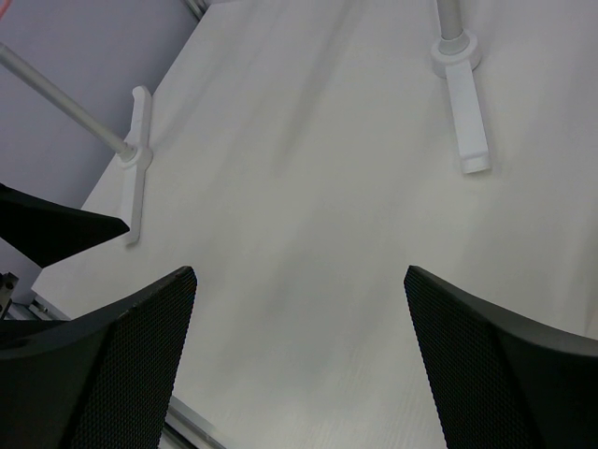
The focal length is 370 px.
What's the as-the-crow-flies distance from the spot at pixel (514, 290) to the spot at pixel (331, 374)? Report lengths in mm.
approx. 194 millimeters

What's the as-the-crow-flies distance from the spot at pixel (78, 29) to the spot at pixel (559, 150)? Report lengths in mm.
approx. 779 millimeters

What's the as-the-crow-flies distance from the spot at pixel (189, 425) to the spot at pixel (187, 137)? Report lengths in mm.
approx. 455 millimeters

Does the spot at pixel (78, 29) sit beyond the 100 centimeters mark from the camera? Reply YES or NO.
NO

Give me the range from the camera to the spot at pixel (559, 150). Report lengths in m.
approx. 0.372 meters

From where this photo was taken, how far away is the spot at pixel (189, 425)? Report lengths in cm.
approx. 41.9 centimeters

